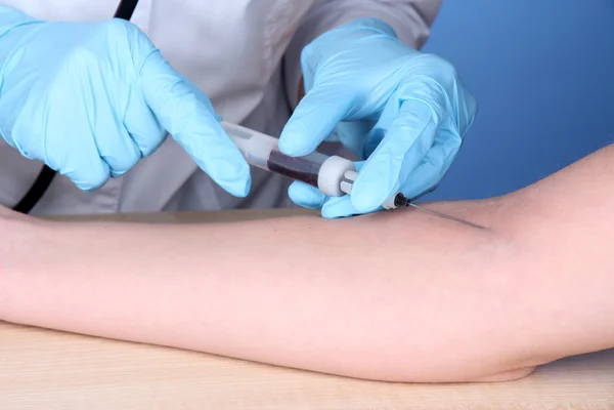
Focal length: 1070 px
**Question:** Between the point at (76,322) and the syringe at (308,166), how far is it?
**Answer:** Approx. 130 mm

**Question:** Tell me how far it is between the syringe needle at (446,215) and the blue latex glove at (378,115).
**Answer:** Approx. 89 mm

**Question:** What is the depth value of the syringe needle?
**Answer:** Approx. 489 mm

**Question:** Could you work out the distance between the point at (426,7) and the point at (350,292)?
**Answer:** Approx. 294 mm

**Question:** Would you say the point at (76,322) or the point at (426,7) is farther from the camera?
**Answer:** The point at (426,7)

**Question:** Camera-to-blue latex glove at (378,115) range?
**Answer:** Approx. 556 mm

